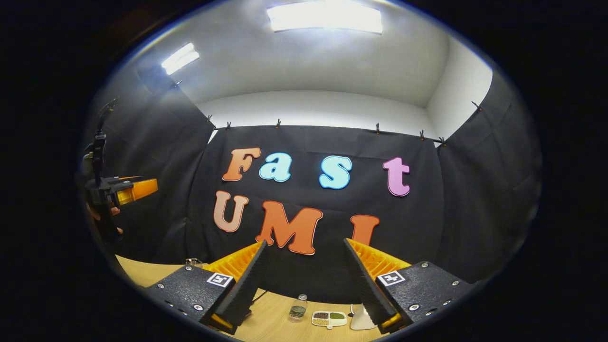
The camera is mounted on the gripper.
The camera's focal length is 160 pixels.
As seen in the photo, which lies farther from the camera: the spot at <410, 88> or the spot at <327, 206>?
spot at <410, 88>
How far away from the viewer does the spot at <314, 257> sit (cm)? A rough figure will do.
71
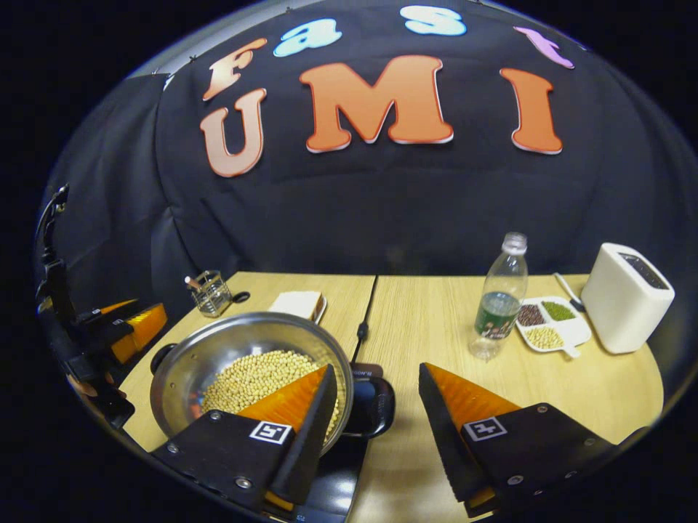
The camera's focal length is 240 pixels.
As seen in the photo, which lies farther from the camera: the spot at <403, 104> or the spot at <203, 134>?
spot at <203, 134>
How far away from the viewer does the light wood-grain table at <430, 319> sit (cm)? A rough figure will do.
42
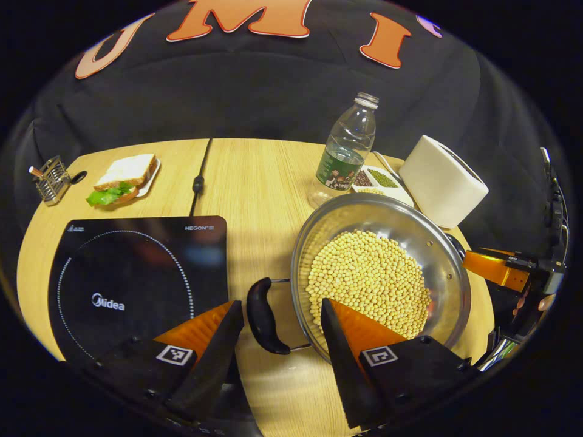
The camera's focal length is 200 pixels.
As seen in the photo, which lies farther from the camera: the plate at <148, 183> or the black induction cooktop at <133, 273>?
plate
How far away from the viewer does the spot at <335, 205> sit (cm)? A rough figure will do.
24
